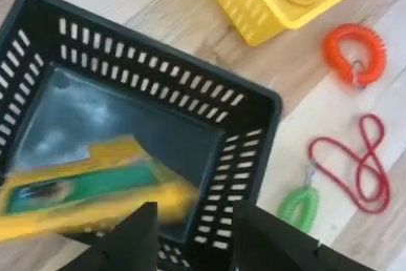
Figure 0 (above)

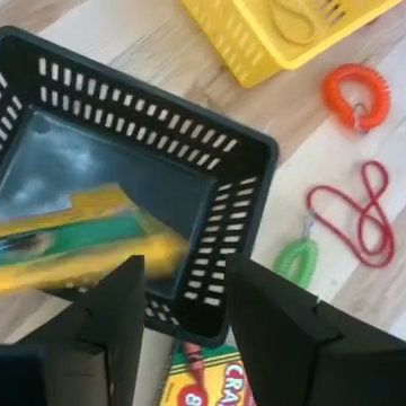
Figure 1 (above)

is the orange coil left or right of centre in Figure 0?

Right

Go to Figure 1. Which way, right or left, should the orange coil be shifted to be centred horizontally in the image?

Left

